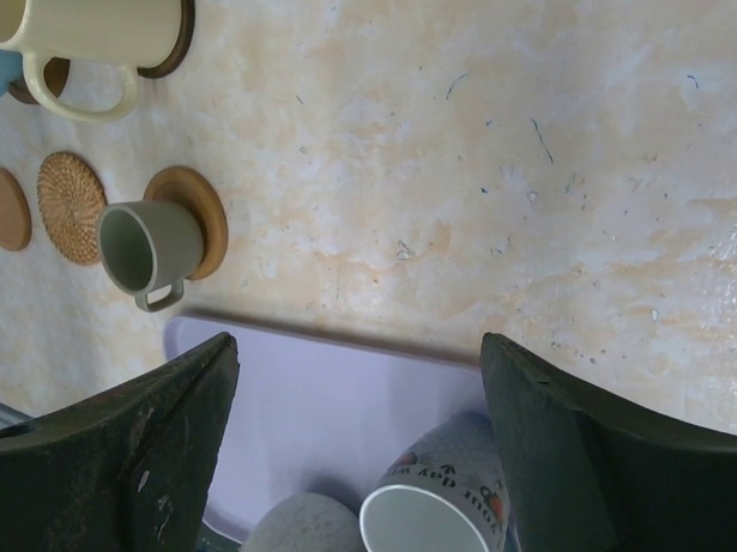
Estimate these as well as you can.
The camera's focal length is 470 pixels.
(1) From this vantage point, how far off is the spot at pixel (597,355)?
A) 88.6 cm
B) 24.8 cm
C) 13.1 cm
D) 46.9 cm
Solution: B)
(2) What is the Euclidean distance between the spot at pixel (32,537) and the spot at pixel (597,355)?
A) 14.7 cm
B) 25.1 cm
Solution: B)
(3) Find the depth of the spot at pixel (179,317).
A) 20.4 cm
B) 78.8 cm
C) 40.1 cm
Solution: C)
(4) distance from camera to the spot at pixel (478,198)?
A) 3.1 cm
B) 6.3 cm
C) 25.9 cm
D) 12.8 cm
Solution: C)
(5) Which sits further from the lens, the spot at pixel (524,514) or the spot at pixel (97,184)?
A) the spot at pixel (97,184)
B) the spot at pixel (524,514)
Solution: A)
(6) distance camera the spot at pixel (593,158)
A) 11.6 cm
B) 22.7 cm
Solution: B)
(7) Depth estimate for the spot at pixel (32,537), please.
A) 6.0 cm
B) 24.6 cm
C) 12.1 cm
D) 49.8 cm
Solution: A)
